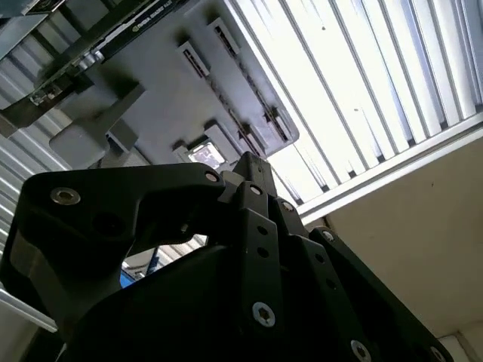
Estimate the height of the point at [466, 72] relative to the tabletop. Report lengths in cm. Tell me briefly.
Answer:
Relative to the tabletop, the height of the point at [466, 72] is 0.0 centimetres.
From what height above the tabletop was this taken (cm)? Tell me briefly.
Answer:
The camera is 32.5 centimetres above the tabletop.
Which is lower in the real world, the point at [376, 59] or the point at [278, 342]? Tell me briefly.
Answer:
The one that's lower is the point at [376, 59].
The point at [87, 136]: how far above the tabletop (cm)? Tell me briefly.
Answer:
The point at [87, 136] is 13.5 centimetres above the tabletop.
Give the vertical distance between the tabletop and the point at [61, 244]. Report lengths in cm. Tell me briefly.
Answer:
The point at [61, 244] is 27.5 centimetres above the tabletop.
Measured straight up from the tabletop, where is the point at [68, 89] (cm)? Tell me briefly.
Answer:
The point at [68, 89] is 3.3 centimetres above the tabletop.
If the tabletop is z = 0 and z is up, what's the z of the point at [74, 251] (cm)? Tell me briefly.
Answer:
Measured up from the tabletop, the point at [74, 251] is at 27.6 centimetres.
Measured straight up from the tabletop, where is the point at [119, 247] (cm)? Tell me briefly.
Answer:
The point at [119, 247] is 27.5 centimetres above the tabletop.
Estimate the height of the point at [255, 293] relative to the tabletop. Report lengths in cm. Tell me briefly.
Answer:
Measured up from the tabletop, the point at [255, 293] is at 28.3 centimetres.
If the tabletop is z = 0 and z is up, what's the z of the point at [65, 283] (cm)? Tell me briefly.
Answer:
The point at [65, 283] is 28.2 centimetres above the tabletop.
